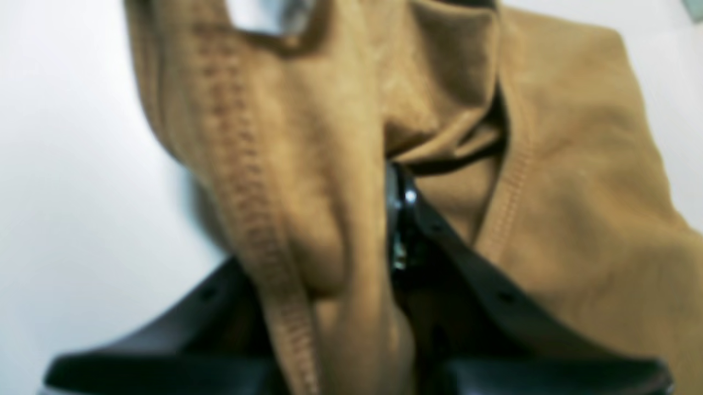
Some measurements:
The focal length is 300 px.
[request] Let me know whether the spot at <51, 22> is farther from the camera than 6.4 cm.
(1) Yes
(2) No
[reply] (1)
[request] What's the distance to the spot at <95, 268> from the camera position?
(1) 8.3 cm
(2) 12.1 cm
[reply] (1)
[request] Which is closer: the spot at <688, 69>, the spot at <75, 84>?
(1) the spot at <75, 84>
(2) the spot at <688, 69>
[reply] (1)
